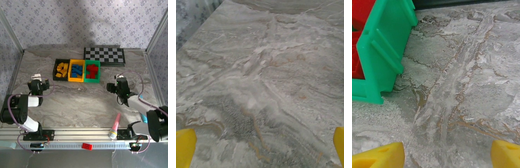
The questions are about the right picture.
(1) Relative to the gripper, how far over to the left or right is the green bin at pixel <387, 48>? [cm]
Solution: Left by 6.6 centimetres
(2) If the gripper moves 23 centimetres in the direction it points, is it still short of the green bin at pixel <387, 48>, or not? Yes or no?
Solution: No
